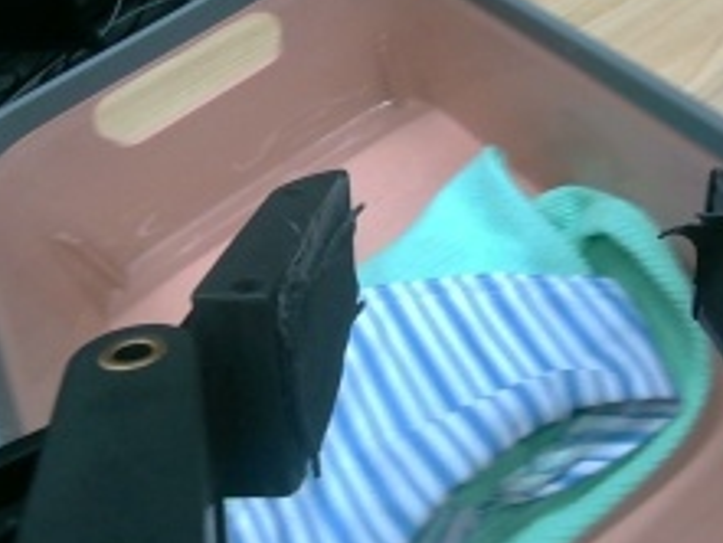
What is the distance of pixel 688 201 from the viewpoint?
0.646ft

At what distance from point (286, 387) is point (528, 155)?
0.712 ft

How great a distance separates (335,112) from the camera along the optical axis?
0.334m

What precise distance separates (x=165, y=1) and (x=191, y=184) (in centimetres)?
162.0

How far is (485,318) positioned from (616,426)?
0.053 meters

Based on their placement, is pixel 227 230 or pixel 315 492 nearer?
pixel 315 492

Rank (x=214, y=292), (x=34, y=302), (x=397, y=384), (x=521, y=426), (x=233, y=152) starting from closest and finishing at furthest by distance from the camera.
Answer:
(x=214, y=292), (x=521, y=426), (x=397, y=384), (x=34, y=302), (x=233, y=152)

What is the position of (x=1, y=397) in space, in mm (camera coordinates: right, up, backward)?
(-92, -32, -203)

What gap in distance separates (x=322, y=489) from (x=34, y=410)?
8.2 cm

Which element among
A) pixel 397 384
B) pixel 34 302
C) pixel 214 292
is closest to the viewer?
pixel 214 292

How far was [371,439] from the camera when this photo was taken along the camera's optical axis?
0.214 metres

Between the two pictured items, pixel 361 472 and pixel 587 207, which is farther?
pixel 587 207

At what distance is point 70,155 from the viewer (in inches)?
11.58

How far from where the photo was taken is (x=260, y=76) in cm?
30.9

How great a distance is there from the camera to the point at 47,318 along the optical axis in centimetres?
26.9

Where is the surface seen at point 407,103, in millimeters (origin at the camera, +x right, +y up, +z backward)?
(23, 81, -338)

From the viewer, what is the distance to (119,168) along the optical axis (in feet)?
1.002

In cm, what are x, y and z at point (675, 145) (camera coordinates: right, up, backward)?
(8.9, 3.6, -18.8)

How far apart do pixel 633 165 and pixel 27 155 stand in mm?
221

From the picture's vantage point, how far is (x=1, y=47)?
65.09 inches

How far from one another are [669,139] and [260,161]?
0.637 ft

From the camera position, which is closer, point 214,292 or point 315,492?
point 214,292

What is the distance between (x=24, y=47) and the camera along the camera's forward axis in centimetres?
162.4
